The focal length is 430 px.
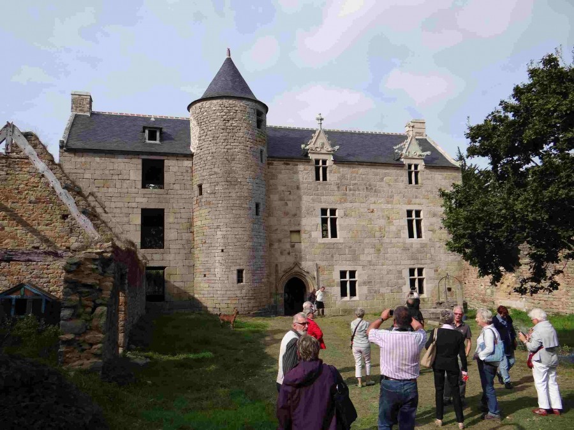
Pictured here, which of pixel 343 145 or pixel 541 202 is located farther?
pixel 343 145

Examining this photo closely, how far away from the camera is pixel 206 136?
816 inches

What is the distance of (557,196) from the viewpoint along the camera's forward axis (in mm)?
10203

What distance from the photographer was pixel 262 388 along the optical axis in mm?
8992

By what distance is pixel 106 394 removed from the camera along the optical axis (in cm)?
756

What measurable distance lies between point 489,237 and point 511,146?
2597 millimetres

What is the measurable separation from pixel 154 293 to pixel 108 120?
30.7 ft

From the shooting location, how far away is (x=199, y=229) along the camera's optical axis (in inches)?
803

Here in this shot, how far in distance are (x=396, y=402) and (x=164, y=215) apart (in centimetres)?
1760

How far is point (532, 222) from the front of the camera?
35.8 feet

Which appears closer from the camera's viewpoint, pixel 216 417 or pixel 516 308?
pixel 216 417

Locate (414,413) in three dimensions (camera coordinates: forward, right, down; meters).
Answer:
(5.05, 1.49, 2.33)

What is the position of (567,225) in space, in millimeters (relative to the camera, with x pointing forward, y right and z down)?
(10602, 6889, 266)

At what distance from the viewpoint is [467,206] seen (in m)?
12.7

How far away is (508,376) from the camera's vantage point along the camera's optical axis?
8.23 m

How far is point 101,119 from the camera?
2255cm

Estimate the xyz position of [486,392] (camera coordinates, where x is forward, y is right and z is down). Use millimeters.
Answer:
(6668, 3091, 2741)

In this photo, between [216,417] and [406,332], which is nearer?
[406,332]

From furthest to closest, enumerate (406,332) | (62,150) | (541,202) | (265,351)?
1. (62,150)
2. (265,351)
3. (541,202)
4. (406,332)

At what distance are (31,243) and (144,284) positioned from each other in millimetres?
4885

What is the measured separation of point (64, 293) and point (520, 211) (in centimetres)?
1067

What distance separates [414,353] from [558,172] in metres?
7.82

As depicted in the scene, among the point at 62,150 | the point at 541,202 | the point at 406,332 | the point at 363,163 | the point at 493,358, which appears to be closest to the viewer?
the point at 406,332
